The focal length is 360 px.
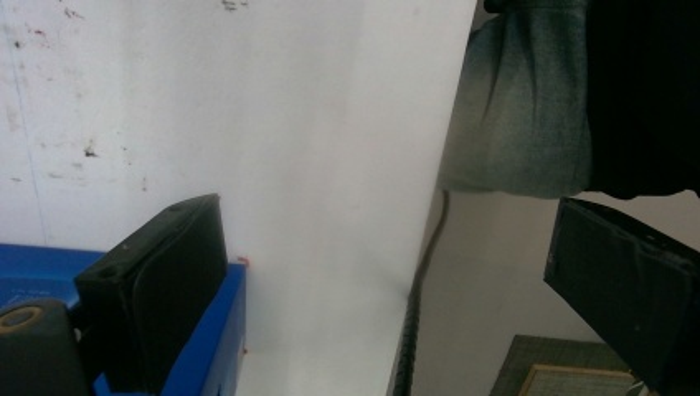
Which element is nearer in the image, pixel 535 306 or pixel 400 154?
pixel 400 154

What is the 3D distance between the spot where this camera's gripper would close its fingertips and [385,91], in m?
0.168

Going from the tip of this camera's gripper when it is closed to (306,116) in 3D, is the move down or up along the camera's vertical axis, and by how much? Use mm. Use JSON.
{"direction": "up", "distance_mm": 67}

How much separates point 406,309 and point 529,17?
0.325 m

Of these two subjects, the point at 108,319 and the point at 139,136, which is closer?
the point at 108,319

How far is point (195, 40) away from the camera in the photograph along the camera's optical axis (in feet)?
0.776

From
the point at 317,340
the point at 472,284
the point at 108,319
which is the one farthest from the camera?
the point at 472,284

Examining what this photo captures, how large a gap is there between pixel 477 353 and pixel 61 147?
49.95 inches

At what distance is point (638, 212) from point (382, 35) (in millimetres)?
1143

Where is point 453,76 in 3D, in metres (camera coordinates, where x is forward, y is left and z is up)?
(0.259, -0.074, 0.088)

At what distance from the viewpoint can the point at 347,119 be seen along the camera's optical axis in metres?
0.263

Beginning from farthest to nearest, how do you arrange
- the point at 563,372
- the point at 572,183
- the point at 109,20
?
the point at 563,372 > the point at 572,183 > the point at 109,20

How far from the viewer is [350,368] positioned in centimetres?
34.5

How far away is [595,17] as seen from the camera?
1.086 feet

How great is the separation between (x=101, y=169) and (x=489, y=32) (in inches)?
15.89

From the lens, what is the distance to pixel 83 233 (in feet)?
0.908

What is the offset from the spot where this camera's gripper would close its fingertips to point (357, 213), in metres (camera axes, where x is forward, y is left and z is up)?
(0.176, 0.004, -0.005)

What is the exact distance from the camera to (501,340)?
46.75 inches

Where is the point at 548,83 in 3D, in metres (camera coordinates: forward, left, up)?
(0.367, -0.204, 0.119)

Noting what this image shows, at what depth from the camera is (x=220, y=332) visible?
8.87 inches

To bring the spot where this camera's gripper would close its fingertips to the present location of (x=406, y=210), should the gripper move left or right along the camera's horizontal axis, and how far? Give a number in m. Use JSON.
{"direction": "right", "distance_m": 0.036}

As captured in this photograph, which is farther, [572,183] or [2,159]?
[572,183]

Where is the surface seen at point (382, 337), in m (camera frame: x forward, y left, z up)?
(0.334, -0.030, -0.130)

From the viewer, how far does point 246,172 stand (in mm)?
271

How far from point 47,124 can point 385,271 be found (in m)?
0.274

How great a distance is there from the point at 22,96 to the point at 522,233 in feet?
3.607

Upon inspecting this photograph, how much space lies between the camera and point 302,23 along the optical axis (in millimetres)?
239
